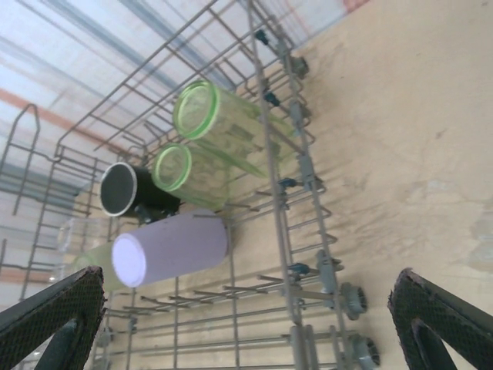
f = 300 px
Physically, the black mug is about 12 centimetres in length.
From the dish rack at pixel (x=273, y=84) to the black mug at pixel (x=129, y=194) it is 29 centimetres.
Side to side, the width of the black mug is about 7 centimetres.
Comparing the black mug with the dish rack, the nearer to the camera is the black mug.
